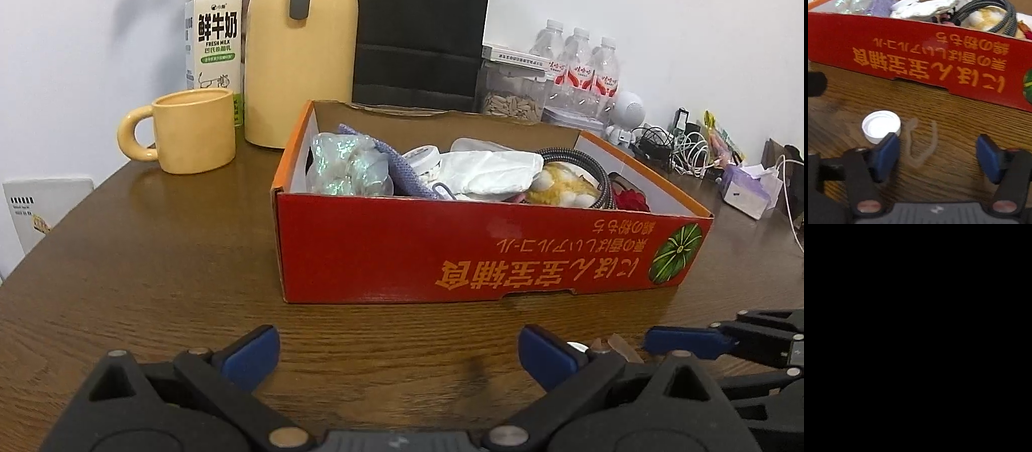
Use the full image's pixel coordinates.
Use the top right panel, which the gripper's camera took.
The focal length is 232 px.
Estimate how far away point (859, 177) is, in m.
0.07
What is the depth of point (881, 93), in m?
0.22
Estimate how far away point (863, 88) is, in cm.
22.5
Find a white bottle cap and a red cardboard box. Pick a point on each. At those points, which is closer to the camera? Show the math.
White bottle cap: at (881, 126), depth ≈ 17.3 cm
Red cardboard box: at (953, 62), depth ≈ 19.5 cm
Comparison: 17.3 < 19.5
Closer to the camera: white bottle cap
